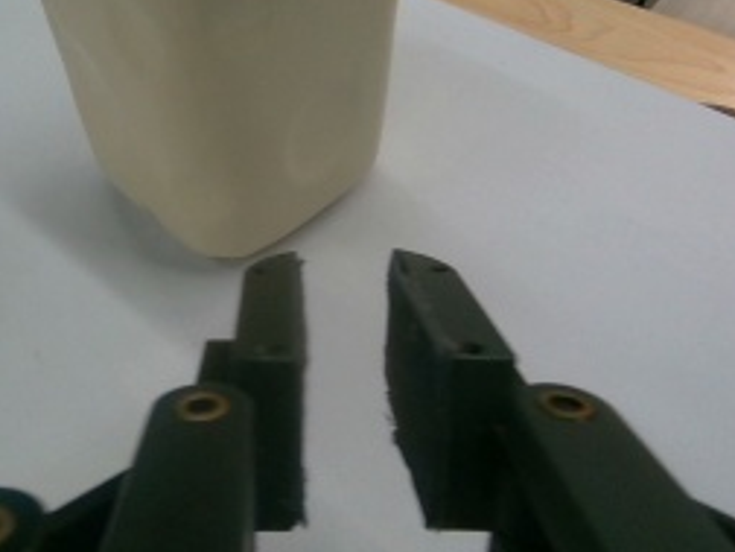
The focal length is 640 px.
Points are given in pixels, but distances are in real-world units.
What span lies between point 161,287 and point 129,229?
1.13 inches

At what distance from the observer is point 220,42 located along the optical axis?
136mm

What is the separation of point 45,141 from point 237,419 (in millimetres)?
208

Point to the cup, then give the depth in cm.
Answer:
(217, 71), 14.1 cm

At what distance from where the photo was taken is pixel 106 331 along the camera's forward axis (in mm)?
179

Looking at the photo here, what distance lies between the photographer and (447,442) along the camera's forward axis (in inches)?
3.07

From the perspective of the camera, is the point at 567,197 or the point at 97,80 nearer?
the point at 97,80

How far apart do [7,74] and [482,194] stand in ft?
0.68

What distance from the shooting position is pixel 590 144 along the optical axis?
0.813 feet

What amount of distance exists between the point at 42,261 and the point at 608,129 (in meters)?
0.21

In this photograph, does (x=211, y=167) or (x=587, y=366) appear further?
(x=587, y=366)

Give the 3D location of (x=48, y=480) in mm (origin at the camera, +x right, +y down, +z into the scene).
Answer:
(-80, 51, 150)

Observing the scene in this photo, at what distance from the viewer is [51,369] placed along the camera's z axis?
170 mm

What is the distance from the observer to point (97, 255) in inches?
7.74

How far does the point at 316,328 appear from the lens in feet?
0.61

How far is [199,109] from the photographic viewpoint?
147 millimetres

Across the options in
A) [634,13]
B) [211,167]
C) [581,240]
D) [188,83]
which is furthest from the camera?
[634,13]

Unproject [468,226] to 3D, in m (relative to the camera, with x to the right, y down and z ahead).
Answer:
(0.033, -0.017, 0.216)
